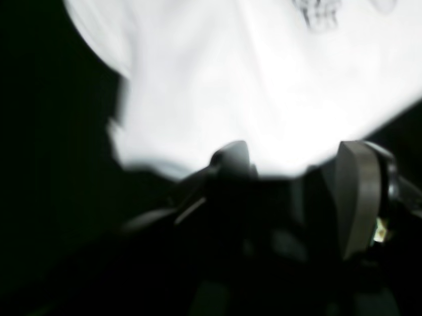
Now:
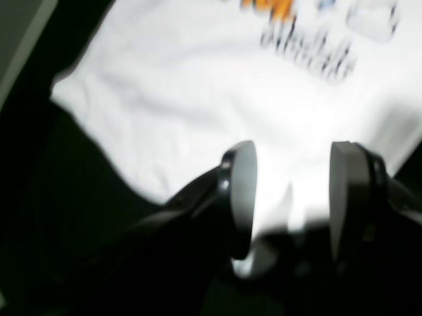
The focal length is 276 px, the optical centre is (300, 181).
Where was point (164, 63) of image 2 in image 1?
out of view
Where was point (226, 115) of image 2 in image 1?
[236, 63]
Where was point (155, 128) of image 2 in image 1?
[145, 46]
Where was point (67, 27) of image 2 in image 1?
out of view
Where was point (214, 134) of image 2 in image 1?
[214, 79]
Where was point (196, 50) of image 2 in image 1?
out of view
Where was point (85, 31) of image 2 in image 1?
out of view
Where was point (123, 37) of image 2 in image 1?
out of view
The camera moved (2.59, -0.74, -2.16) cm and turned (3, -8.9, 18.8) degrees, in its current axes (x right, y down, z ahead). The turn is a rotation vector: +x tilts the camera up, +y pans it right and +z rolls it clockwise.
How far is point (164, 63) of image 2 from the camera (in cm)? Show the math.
Same point in image 1: out of view, so can't triangulate
Estimated depth ≈ 31.1 cm
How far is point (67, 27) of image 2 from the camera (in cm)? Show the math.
Same point in image 1: out of view, so can't triangulate
Estimated depth ≈ 40.2 cm
